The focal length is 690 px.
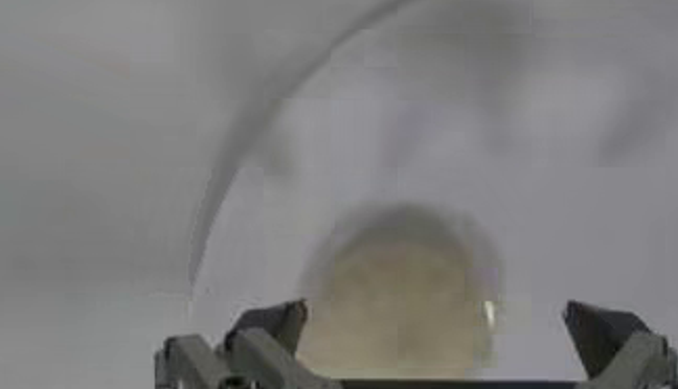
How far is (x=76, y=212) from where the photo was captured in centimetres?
31.1

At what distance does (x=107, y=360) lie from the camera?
0.313m

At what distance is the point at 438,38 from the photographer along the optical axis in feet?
0.928

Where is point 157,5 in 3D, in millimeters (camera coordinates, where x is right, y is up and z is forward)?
(-79, 83, 305)

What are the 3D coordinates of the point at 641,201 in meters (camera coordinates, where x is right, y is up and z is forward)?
(0.136, -0.003, 0.297)

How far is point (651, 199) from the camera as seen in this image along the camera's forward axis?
296mm

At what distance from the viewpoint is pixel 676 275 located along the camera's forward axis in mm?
299

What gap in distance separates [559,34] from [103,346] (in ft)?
0.787

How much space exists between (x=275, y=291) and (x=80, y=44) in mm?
137

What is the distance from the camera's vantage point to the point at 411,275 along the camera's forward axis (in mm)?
302

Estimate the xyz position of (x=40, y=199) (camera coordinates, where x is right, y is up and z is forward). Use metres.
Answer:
(-0.128, -0.002, 0.311)

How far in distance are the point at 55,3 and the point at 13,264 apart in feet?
0.377

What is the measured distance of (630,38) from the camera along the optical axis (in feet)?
0.927

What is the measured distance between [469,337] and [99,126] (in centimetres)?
18.7

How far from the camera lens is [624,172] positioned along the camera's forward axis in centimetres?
29.6

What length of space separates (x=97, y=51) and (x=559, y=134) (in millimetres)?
207

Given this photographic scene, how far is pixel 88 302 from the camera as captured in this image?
312 mm

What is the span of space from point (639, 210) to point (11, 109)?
0.280 meters
